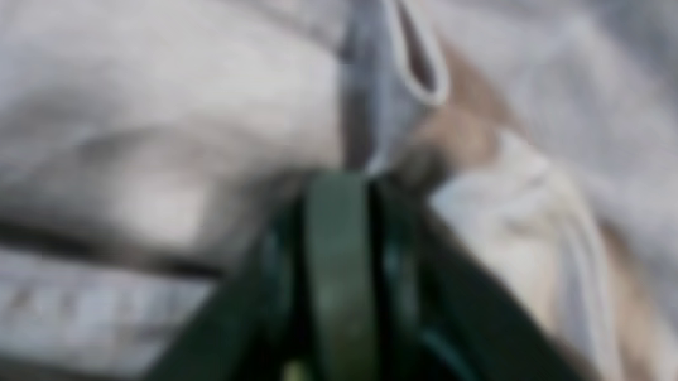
Q: Say whether the surface at (187, 61) is located less than 8 cm from the camera that shot this. Answer yes or no.
A: No
Q: Let me check the distance from the surface at (155, 34) to the surface at (642, 62).
A: 7.8 cm
Q: What's the z-distance of the surface at (116, 121) from the camera?
A: 11.5 cm
Q: What distance separates the surface at (634, 162) from the surface at (568, 265)?
A: 1.9 cm
Q: Range to the surface at (634, 162)?
A: 10.8 cm
Q: Determine the distance from the surface at (116, 121) to the surface at (657, 295).
A: 9.1 cm
Q: Is the surface at (657, 295) less than 5 cm from the camera? Answer yes or no.
A: No
